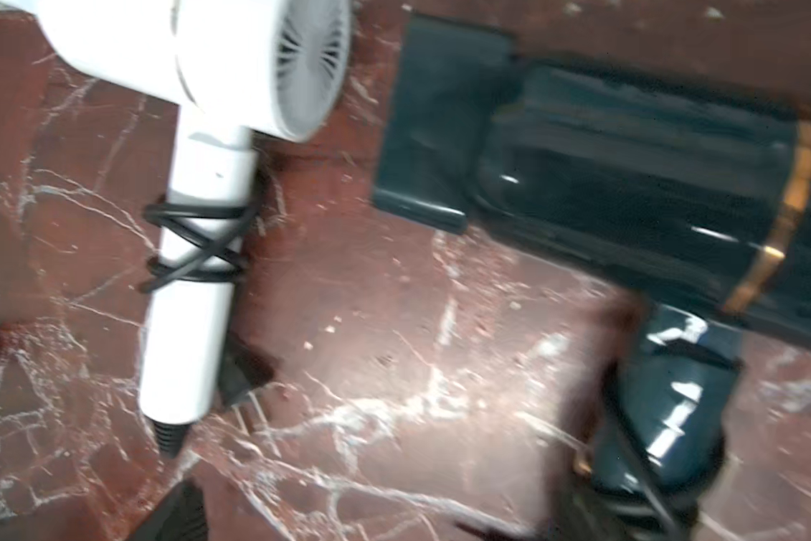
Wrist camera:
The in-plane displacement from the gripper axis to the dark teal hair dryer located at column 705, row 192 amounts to 8.7 cm to the right and 3.8 cm up.
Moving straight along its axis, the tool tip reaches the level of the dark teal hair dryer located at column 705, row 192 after 5.8 cm.
